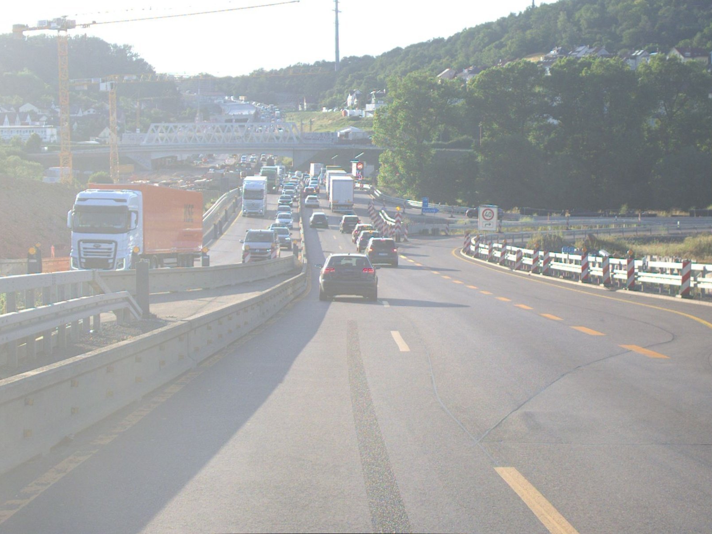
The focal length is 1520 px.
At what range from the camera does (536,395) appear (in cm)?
1692

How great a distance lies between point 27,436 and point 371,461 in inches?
105

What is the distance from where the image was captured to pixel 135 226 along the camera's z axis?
2562 inches

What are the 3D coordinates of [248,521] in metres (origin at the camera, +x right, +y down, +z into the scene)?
(-0.62, 1.47, 8.82)

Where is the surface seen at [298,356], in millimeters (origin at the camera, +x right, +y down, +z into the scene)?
(-835, 1297, 22195)

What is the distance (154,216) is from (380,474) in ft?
181

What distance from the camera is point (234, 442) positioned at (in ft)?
41.3

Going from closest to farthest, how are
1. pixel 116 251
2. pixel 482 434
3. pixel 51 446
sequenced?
pixel 51 446, pixel 482 434, pixel 116 251

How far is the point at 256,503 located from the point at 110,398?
4.09m

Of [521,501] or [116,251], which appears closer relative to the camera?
[521,501]

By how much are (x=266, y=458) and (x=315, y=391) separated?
5.26m

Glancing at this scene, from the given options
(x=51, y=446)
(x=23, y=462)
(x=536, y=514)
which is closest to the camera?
(x=536, y=514)

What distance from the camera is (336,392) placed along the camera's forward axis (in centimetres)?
1705

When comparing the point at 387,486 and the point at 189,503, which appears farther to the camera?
the point at 387,486

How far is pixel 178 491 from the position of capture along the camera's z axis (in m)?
9.93

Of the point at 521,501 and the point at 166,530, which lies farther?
the point at 521,501

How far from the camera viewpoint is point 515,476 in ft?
36.0

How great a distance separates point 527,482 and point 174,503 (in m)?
2.58

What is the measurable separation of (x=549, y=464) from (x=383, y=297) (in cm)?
3278

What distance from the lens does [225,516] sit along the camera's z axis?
8.95 metres

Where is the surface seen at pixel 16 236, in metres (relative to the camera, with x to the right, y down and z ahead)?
(-17.14, -1.53, 76.64)

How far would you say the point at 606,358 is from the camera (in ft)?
75.5

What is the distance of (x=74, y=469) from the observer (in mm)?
10801
